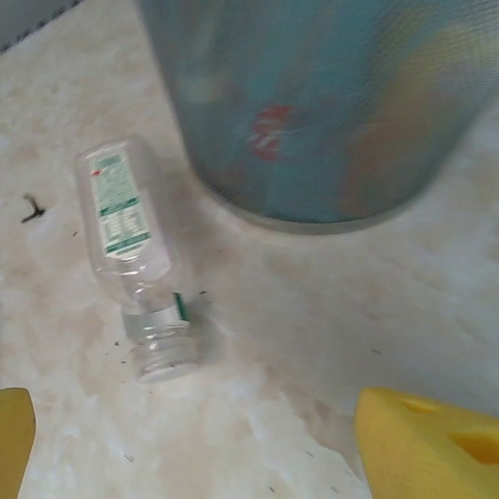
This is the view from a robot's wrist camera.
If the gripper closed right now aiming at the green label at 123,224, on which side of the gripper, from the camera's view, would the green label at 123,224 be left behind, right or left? Left
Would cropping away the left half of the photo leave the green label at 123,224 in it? No
